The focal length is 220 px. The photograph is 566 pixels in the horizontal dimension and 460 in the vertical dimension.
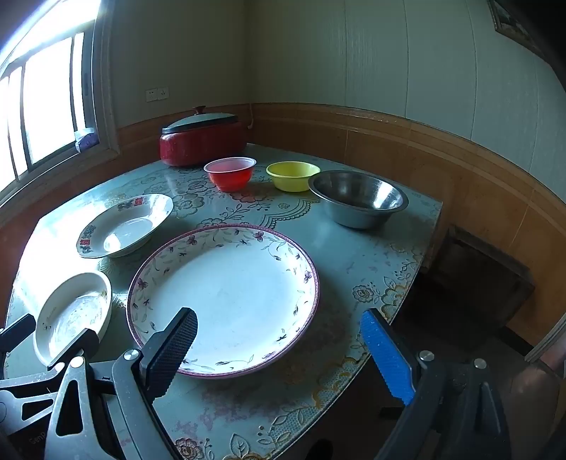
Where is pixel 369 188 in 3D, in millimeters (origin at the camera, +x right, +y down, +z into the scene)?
(177, -115, 391)

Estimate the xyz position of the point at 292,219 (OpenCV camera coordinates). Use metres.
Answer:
(0.023, -0.045, 0.361)

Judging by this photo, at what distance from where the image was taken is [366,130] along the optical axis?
1099mm

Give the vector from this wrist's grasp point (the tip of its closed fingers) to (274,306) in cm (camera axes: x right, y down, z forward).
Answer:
(-0.5, 2.3, 8.5)

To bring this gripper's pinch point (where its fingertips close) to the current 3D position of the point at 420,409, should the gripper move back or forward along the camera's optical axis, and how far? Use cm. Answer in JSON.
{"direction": "back", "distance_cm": 8.9}

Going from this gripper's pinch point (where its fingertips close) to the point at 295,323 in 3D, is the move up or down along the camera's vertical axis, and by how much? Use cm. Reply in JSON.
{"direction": "down", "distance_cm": 3.3}

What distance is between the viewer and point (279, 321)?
199 millimetres

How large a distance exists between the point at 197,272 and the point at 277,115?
5.338ft

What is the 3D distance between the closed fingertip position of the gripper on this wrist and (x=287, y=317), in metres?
0.08

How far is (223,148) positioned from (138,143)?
3.092 ft

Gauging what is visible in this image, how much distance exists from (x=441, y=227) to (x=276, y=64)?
1.60m

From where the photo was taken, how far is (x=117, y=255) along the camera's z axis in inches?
10.28

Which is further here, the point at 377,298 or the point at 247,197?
the point at 247,197

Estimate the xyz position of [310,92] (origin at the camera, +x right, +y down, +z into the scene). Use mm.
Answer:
(218, -1047, 1201)

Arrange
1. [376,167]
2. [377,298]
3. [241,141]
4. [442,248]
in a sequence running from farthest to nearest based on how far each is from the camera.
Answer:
[376,167], [442,248], [241,141], [377,298]

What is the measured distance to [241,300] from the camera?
221mm

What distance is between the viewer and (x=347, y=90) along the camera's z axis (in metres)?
1.03

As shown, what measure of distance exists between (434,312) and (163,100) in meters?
2.19

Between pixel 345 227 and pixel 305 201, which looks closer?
pixel 345 227

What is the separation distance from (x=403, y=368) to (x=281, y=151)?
791 mm

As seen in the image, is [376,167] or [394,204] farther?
[376,167]

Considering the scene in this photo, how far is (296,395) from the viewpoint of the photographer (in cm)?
14.9

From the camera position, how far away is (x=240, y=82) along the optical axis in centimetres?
138.1

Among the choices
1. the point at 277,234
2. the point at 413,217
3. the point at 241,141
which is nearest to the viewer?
the point at 277,234

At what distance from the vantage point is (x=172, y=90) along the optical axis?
3.489 ft

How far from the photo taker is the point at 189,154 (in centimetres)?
59.8

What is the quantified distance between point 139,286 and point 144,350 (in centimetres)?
17.5
